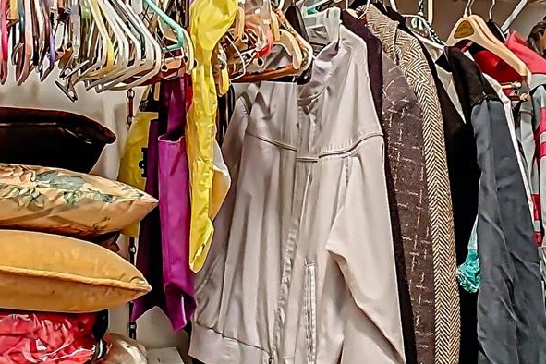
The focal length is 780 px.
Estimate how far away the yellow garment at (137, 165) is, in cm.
156.1
